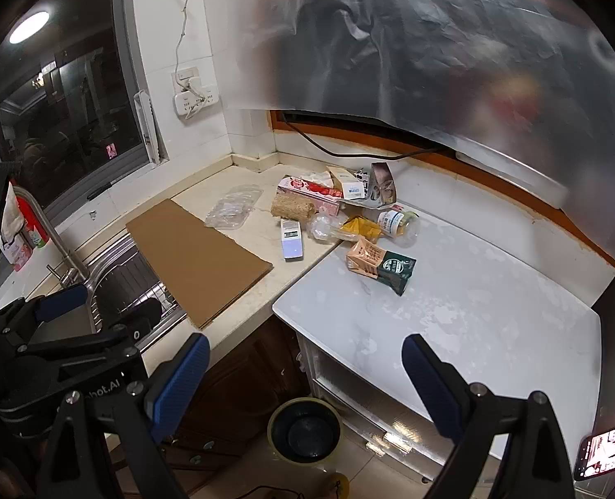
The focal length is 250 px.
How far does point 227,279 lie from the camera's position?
0.410 metres

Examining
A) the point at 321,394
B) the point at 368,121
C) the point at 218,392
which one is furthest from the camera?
the point at 321,394

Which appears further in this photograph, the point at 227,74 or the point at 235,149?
the point at 235,149

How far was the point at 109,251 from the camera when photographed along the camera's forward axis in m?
0.539

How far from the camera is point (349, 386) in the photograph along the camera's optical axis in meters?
0.473

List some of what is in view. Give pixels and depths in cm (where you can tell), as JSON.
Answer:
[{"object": "red-and-pink carton", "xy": [309, 188], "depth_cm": 51.9}, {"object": "white box", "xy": [292, 238], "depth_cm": 43.4}, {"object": "clear plastic bottle", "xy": [398, 224]}, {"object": "flat cardboard sheet", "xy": [197, 254], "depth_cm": 46.9}, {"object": "dark bin", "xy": [305, 429], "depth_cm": 76.9}, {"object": "brown-and-green drink carton", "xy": [380, 265], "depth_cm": 37.9}]

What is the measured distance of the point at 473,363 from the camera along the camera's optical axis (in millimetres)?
265

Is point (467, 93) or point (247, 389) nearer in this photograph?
point (467, 93)

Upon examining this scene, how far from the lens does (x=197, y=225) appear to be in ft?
1.800

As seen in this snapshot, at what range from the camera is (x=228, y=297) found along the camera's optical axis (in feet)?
1.249

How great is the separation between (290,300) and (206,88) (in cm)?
66.9

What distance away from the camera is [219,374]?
39.3 centimetres

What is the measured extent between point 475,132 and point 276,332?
0.525 metres

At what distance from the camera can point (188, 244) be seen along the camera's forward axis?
1.638 ft

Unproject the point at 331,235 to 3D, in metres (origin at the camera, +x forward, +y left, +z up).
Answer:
(0.445, -0.042, 0.025)

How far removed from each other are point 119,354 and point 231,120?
0.804 metres

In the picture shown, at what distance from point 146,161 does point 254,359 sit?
710 millimetres

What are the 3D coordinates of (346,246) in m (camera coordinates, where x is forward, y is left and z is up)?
(0.461, -0.071, 0.006)
